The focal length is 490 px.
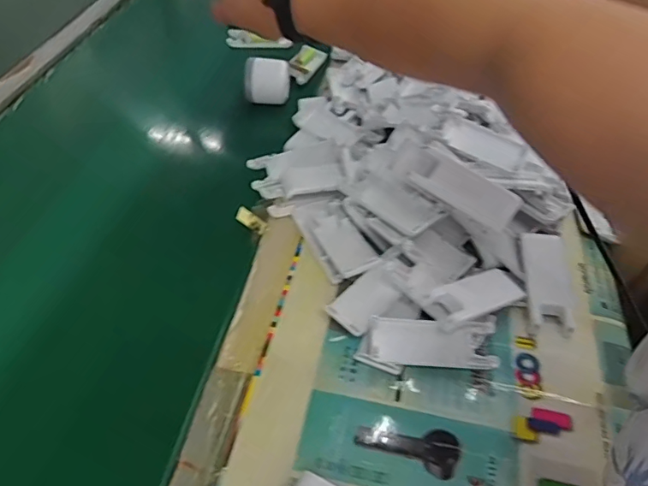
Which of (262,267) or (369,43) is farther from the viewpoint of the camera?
(262,267)

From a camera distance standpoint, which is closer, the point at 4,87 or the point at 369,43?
the point at 369,43

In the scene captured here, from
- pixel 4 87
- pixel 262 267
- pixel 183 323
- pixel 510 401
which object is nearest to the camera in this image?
pixel 510 401

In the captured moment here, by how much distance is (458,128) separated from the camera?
0.49 m

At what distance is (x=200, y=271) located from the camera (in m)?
0.61

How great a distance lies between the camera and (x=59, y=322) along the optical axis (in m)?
0.54

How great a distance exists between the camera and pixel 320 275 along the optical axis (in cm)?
46.2

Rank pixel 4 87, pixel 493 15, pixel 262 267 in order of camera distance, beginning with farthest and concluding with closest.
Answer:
pixel 4 87 → pixel 262 267 → pixel 493 15

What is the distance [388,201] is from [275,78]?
281 millimetres

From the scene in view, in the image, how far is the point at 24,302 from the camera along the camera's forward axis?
531mm

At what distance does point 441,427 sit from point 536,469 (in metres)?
0.07

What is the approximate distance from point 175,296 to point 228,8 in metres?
0.33

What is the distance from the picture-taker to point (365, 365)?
40.9 cm

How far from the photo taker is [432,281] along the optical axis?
1.440 feet

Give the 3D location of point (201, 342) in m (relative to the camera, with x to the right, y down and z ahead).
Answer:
(-0.147, 0.120, 0.588)

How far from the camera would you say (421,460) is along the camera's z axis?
36.2cm

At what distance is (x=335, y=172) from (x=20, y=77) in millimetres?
502

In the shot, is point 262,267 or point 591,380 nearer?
point 591,380

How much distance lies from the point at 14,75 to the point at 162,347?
0.45 m

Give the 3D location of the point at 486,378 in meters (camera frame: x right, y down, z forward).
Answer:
(0.136, 0.113, 0.405)

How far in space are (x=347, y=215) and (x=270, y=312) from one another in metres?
0.13

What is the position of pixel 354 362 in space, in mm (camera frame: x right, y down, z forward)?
(26, 101, 412)

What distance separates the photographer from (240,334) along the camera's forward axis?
1.410 feet
